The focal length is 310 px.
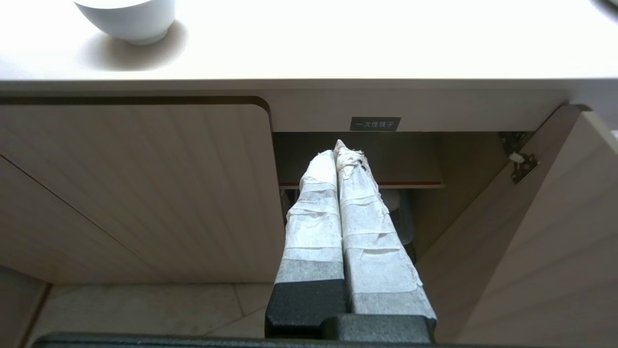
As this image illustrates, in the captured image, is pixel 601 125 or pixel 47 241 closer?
pixel 601 125

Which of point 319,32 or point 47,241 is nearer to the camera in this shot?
point 319,32

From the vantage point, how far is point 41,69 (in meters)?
0.35

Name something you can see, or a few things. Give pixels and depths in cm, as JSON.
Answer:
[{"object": "red-edged shelf", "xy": [410, 183], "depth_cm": 79.0}, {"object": "black label", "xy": [375, 123], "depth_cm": 43.8}]

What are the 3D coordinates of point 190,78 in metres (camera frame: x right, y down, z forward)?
(-0.136, -0.109, 0.351)

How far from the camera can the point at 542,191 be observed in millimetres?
467

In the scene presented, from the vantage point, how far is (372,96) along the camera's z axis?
388mm

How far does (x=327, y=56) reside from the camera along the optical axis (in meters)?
0.38

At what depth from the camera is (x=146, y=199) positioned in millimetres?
578

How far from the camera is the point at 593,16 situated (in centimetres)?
44.2

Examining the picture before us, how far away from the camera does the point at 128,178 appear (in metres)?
0.52

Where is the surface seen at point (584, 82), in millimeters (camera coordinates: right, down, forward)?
(331, -111, 370)

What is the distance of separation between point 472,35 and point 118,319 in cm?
128.9

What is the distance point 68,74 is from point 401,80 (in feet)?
1.25

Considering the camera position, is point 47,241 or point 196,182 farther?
point 47,241

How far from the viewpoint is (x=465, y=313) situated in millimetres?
720

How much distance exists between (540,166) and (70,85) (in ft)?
2.11

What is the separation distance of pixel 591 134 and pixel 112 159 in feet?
2.16
